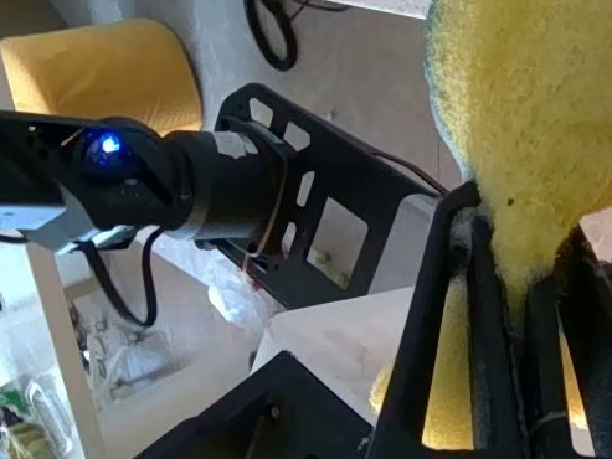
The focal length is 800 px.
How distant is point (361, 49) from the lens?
6.147 ft

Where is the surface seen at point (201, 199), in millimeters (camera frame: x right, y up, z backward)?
(-74, 23, -613)

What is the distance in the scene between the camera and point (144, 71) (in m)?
2.321

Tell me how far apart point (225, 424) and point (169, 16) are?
90.24 inches

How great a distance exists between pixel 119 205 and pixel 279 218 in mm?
139

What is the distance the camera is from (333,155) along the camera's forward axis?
25.07 inches

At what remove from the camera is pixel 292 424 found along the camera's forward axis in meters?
0.308

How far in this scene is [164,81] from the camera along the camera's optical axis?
7.735ft

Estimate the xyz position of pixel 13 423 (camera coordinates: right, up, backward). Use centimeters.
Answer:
(-57.0, -38.4, -168.7)

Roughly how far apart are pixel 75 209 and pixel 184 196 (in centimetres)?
8.3

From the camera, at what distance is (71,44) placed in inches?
87.78

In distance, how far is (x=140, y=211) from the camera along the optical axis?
0.581m

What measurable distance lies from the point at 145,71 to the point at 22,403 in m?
1.009

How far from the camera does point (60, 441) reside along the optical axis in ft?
5.232

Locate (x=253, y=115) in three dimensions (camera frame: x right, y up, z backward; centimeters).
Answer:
(-4.1, 9.7, -69.8)

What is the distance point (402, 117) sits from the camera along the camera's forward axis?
71.95 inches
